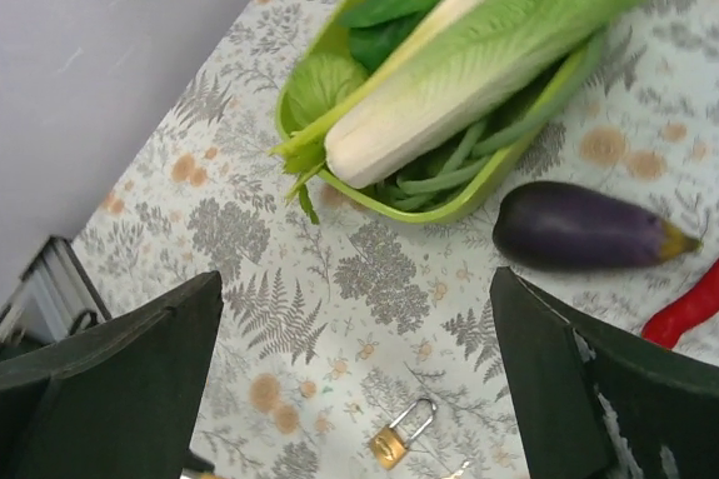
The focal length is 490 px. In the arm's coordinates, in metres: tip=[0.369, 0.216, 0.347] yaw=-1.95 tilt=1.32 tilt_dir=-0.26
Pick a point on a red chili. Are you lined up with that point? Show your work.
Red chili: at (702, 303)
Where the gripper would land, going straight down: (529, 381)
Offset right in the picture ≈ 0.135 m
Offset up in the picture ≈ 0.047 m
Picture right, in the arm's axes = (cos(yaw), sin(yaw)) = (cos(-1.95), sin(-1.95)) = (-0.370, -0.929)
Picture up, in the arm's axes = (-sin(yaw), cos(yaw)) = (0.929, -0.370)
Move = offset right × picture right + offset up × picture up = 0.135 × (-0.370, -0.929) + 0.047 × (0.929, -0.370) = (-0.006, -0.143) m
Goal = tip + move = (0.369, 0.216) + (-0.006, -0.143) = (0.363, 0.073) m
Length of the move = √((-0.006)² + (-0.143)²) = 0.143 m
Lined up (within 0.02 m)? 0.143 ≥ 0.02, so no
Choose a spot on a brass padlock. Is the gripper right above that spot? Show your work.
Brass padlock: at (388, 444)
Where the gripper would land, going straight down: (529, 381)
Offset right in the picture ≈ -0.131 m
Offset up in the picture ≈ -0.049 m
Picture right, in the arm's axes = (cos(yaw), sin(yaw)) = (cos(-1.95), sin(-1.95)) = (-0.370, -0.929)
Picture up, in the arm's axes = (-sin(yaw), cos(yaw)) = (0.929, -0.370)
Move = offset right × picture right + offset up × picture up = -0.131 × (-0.370, -0.929) + (-0.049) × (0.929, -0.370) = (0.003, 0.140) m
Goal = tip + move = (0.369, 0.216) + (0.003, 0.140) = (0.372, 0.356) m
Length of the move = √(0.003² + 0.140²) = 0.140 m
Lined up (within 0.02 m)? 0.140 ≥ 0.02, so no
